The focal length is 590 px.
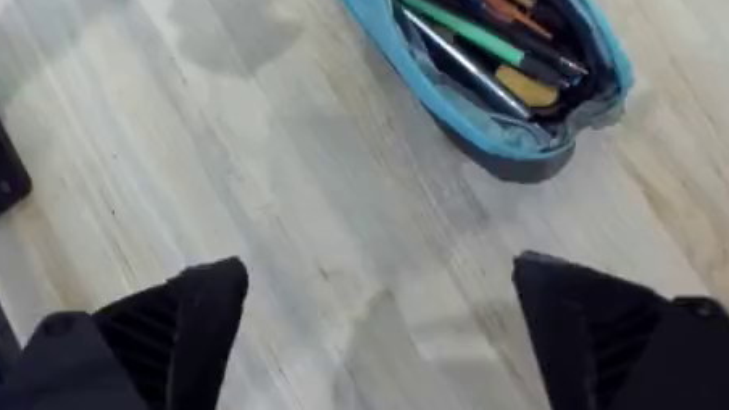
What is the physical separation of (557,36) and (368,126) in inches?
5.45

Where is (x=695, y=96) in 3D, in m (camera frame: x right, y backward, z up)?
(0.216, -0.383, 0.071)

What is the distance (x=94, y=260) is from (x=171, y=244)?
65mm

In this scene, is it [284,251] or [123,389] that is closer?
[123,389]

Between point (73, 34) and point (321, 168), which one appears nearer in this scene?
point (321, 168)

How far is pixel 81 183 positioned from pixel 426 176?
0.884 ft

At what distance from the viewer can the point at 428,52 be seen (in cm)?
37.5

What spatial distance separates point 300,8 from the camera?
1.455 ft

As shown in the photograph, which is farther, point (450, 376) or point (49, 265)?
point (49, 265)

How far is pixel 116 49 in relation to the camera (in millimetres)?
470

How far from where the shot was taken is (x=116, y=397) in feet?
0.39

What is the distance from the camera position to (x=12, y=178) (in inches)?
18.41

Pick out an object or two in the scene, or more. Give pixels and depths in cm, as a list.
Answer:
- pens (481, 34): 37.5 cm

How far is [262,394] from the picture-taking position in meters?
0.42

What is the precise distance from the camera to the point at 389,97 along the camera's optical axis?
42.4 centimetres

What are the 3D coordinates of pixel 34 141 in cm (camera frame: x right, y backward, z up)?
(-26.3, -47.7, 5.1)

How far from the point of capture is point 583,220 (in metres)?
0.39

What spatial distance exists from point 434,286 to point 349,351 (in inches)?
2.98
